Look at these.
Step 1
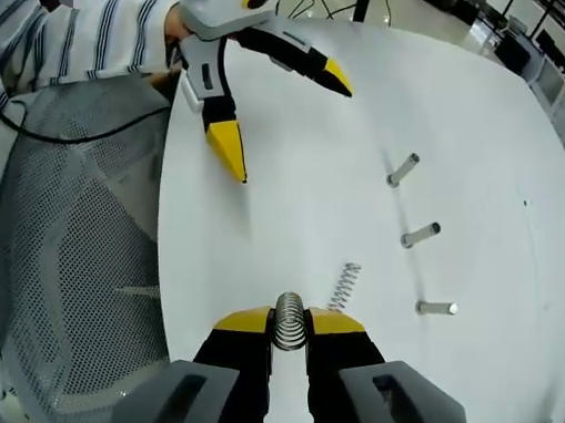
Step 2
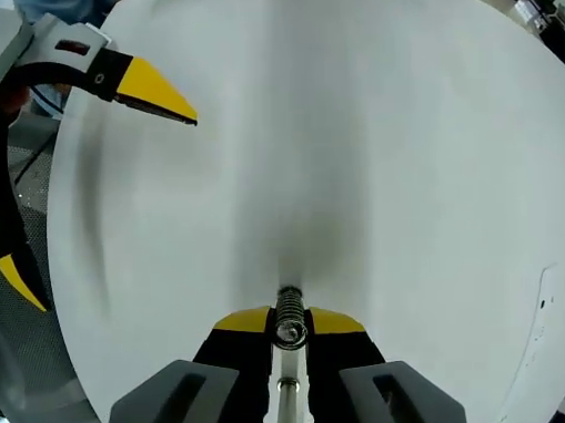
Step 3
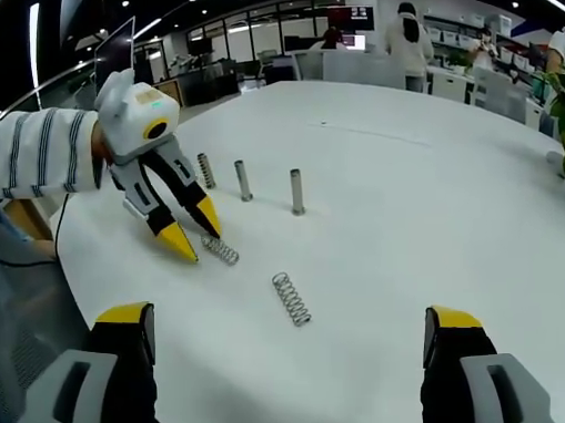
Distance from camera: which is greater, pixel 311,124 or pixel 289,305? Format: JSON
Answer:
{"result": "pixel 311,124"}
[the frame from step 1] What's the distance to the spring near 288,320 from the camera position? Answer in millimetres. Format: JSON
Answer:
{"result_mm": 108}
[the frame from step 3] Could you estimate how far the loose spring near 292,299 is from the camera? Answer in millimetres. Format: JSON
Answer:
{"result_mm": 199}
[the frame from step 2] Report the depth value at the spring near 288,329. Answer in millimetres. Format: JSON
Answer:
{"result_mm": 93}
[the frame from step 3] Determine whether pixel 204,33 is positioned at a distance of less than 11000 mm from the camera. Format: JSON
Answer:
{"result": true}
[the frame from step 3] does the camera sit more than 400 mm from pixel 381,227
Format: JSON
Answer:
{"result": false}
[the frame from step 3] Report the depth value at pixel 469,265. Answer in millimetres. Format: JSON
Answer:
{"result_mm": 192}
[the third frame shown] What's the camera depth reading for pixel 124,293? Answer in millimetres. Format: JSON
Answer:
{"result_mm": 218}
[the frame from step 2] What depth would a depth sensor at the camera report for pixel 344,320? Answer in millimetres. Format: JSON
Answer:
{"result_mm": 90}
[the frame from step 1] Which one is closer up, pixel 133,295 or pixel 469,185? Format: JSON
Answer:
{"result": "pixel 133,295"}
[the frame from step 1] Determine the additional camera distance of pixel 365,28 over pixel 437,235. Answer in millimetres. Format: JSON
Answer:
{"result_mm": 147}
